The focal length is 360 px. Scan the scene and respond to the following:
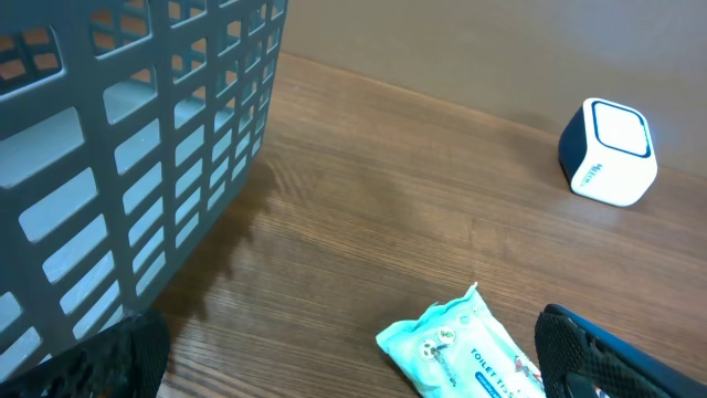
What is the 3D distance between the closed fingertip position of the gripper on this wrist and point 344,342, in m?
0.165

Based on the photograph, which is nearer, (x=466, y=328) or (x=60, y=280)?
(x=60, y=280)

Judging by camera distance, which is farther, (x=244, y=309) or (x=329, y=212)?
(x=329, y=212)

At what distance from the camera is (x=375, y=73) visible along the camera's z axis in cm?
59.2

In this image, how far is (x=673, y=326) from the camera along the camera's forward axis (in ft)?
1.060

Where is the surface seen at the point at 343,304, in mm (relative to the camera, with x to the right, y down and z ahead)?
(-9, 78, 269)

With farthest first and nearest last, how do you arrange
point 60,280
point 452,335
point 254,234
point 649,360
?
1. point 254,234
2. point 452,335
3. point 60,280
4. point 649,360

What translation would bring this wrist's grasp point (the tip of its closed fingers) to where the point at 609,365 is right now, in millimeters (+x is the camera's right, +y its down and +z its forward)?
(50, -2, -27)

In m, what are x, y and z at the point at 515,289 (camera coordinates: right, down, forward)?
(0.142, 0.079, 0.316)

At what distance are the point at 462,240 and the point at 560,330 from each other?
0.272 m

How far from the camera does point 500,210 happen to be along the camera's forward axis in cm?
39.8

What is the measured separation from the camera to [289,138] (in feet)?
1.360

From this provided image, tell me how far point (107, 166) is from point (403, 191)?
0.295m

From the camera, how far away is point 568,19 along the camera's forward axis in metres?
0.488

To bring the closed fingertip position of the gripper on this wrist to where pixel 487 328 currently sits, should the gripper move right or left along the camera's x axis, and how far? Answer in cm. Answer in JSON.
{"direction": "right", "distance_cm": 8.6}

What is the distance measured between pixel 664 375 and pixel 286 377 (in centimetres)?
20.2

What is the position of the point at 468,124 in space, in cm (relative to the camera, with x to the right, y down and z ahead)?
(17.2, -11.4, 54.1)

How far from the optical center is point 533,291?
1.048 feet

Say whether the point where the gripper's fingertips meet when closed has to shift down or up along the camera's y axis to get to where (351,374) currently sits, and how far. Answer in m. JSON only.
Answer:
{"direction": "down", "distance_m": 0.080}

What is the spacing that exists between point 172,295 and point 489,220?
304 mm

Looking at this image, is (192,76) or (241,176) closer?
(192,76)

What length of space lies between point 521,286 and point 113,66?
0.330 metres

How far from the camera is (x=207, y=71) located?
6.75 inches

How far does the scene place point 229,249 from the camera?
0.284 metres

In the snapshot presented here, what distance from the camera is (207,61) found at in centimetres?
16.8

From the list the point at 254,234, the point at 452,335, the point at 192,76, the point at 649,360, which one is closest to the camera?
the point at 649,360

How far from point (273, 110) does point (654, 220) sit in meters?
0.505
